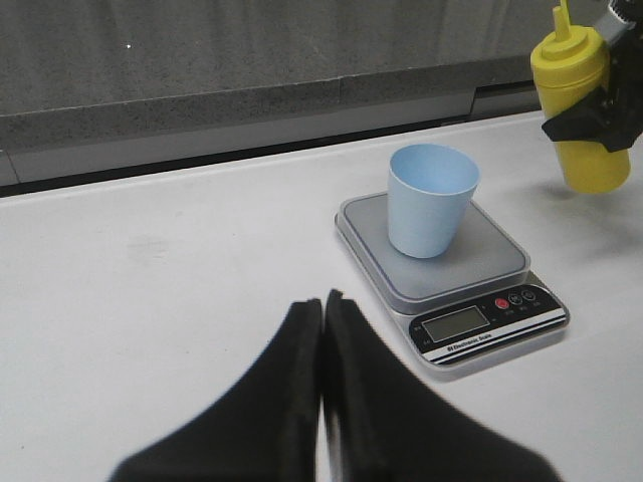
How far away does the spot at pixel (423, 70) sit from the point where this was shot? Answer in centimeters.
63.2 centimeters
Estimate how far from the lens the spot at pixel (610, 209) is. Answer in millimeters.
573 millimeters
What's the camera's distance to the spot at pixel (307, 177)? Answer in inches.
23.6 inches
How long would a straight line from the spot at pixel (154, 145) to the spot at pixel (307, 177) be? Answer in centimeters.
18.3 centimeters
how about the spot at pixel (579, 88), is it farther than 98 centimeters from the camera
No
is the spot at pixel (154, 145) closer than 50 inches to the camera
Yes
